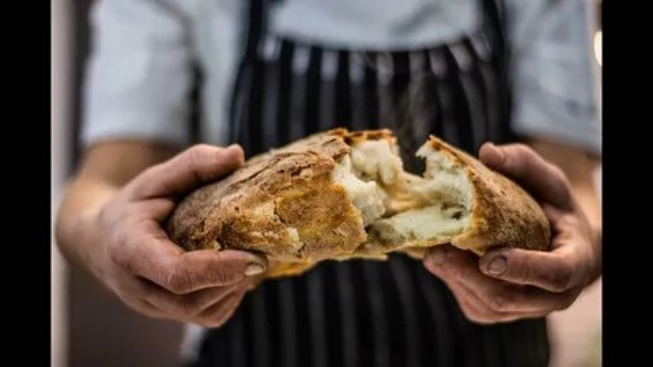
At full length, the torn bread located at (357,203) measures close to 0.260 m.
The distance between the lens and the torn bread located at (357,203) is 0.860 m.
